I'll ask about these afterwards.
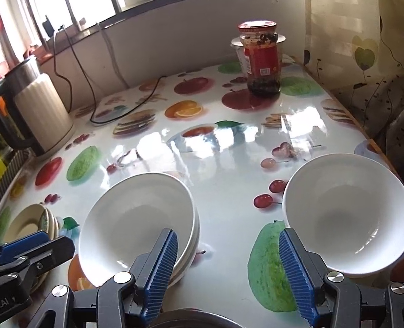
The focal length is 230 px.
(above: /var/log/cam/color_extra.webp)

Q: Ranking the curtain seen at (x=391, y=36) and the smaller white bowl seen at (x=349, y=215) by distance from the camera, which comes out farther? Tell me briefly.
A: The curtain is more distant.
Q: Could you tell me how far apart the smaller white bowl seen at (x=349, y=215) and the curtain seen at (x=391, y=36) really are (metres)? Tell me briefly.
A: ~0.458 meters
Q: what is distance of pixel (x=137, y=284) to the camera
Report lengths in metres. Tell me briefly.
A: 0.075 meters, roughly.
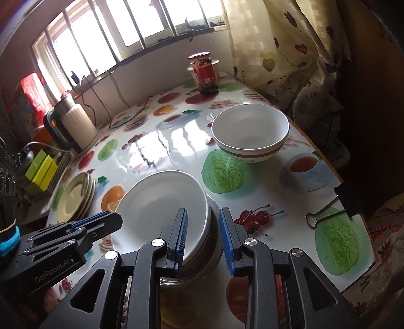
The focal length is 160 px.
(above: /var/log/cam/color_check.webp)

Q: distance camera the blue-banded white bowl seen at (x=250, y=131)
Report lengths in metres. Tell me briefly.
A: About 0.237 meters from the camera.
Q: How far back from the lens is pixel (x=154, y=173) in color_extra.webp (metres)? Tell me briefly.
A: It's 0.199 meters away.
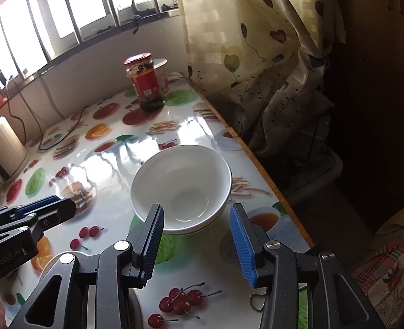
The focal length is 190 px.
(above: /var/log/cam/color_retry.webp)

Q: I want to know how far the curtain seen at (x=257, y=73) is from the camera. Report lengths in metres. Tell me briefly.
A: It's roughly 0.454 meters from the lens.
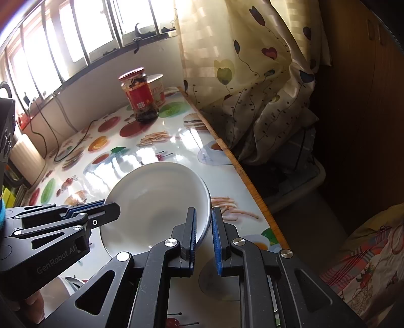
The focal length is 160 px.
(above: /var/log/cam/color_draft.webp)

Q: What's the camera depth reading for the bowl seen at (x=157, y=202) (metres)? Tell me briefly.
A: 0.164 meters or so.
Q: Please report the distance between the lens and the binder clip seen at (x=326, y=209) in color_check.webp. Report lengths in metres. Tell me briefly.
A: Approximately 0.149 meters.
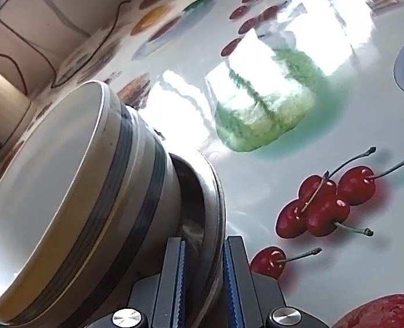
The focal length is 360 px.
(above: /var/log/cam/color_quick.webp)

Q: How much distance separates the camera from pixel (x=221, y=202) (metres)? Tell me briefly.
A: Roughly 0.132 meters from the viewpoint.
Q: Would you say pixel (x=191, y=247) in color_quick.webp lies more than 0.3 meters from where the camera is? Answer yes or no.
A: no
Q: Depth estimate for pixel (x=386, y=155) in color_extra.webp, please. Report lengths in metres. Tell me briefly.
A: Somewhere near 0.377 meters.
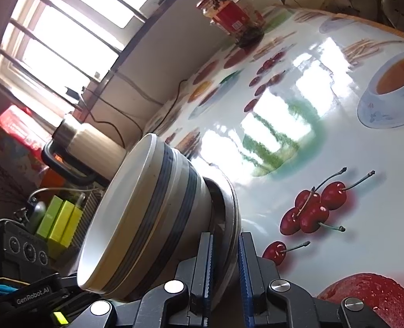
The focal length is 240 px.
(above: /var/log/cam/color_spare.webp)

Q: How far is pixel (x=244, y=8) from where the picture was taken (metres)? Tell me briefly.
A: I'd estimate 0.434 meters.
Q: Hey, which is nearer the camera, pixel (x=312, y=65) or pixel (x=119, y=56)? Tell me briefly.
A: Looks like pixel (x=312, y=65).
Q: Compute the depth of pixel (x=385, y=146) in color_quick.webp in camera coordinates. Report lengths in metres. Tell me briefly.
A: Estimated at 0.142 meters.
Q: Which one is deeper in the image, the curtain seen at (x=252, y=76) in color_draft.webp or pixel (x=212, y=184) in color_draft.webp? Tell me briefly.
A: The farther one is the curtain seen at (x=252, y=76) in color_draft.webp.
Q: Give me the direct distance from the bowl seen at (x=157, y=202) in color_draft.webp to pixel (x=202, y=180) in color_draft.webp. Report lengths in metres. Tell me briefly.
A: 0.064 meters or so.
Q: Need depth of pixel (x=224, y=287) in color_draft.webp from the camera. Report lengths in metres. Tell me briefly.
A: That's 0.120 meters.
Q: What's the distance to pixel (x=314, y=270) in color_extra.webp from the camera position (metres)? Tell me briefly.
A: I'd say 0.073 meters.
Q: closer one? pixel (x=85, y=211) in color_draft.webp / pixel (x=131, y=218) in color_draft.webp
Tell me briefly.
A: That would be pixel (x=85, y=211) in color_draft.webp.
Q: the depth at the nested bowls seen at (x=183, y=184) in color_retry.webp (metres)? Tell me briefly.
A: I'd estimate 0.235 meters.
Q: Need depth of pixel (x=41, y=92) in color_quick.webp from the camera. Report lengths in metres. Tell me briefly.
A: It's about 0.703 meters away.
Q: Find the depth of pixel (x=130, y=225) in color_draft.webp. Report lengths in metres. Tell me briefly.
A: Roughly 0.148 meters from the viewpoint.
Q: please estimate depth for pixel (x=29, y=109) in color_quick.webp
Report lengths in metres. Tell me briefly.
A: Roughly 0.623 meters.
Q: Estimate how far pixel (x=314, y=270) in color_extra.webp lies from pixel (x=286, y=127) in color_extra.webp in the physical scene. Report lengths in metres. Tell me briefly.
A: Approximately 0.270 meters.
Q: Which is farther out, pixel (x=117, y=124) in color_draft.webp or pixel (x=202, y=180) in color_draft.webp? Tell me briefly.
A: It would be pixel (x=117, y=124) in color_draft.webp.
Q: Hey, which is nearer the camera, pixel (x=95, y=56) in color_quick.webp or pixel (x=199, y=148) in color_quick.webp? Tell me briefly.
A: Pixel (x=199, y=148) in color_quick.webp is in front.
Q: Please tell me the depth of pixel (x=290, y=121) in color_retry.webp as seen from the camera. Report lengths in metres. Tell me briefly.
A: Approximately 0.471 meters.
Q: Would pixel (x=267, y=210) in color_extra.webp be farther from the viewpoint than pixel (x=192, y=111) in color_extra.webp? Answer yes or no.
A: no
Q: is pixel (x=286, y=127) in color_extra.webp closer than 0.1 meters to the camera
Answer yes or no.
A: no
